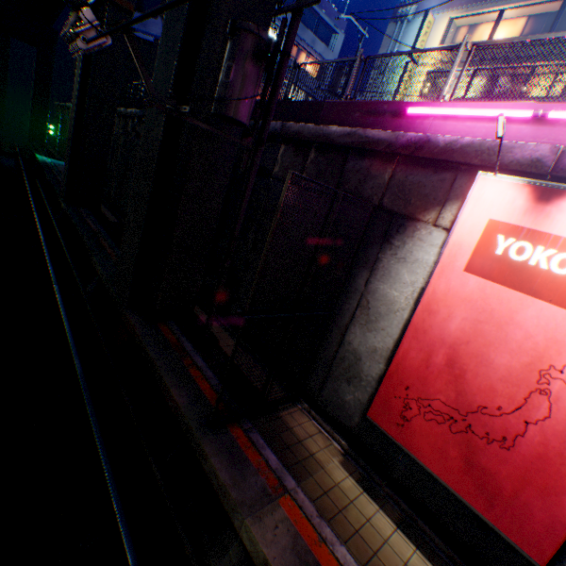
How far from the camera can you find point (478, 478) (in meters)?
4.25

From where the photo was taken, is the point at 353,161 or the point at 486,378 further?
the point at 353,161

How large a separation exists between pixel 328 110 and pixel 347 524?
8.67 meters

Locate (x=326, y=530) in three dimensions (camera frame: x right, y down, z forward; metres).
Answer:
(0.68, 3.80, 4.75)

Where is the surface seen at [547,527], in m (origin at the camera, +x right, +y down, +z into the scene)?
(3.19, 2.94, 3.74)

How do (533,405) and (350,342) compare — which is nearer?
(533,405)

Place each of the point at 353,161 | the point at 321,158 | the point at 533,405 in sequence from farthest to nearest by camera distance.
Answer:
the point at 321,158, the point at 353,161, the point at 533,405

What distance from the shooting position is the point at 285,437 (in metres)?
6.24

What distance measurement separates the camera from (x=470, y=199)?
440cm

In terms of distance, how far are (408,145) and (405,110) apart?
964 mm

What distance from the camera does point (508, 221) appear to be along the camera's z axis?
4.07 metres

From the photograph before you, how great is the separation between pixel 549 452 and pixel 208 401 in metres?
5.57

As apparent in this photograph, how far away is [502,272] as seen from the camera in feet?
13.5

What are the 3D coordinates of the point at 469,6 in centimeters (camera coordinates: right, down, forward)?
(1084, -1612, 1722)

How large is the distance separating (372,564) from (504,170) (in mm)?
6160

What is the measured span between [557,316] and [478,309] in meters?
0.82

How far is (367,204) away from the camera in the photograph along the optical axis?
5.95m

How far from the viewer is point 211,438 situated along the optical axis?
5.64m

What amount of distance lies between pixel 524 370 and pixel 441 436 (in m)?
1.54

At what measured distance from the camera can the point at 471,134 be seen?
5.29 meters

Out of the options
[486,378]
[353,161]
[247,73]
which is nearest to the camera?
[486,378]

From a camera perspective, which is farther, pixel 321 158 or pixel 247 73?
pixel 321 158

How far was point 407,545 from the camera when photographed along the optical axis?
195 inches
